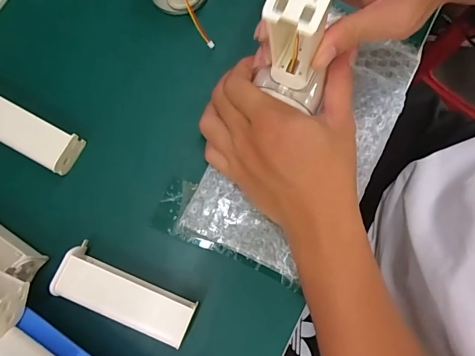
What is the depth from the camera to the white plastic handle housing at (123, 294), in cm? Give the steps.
Edges: (59, 263), (191, 320)
Real size parallel to the image plane ≈ 10.5 cm
Apparent size = sqrt((191 - 59)^2 + (320 - 263)^2) = 144 px
Focal length ≈ 390 px
Distance from the camera = focal length * real size / apparent size = 390 * 10.5 / 144 = 28.4 cm
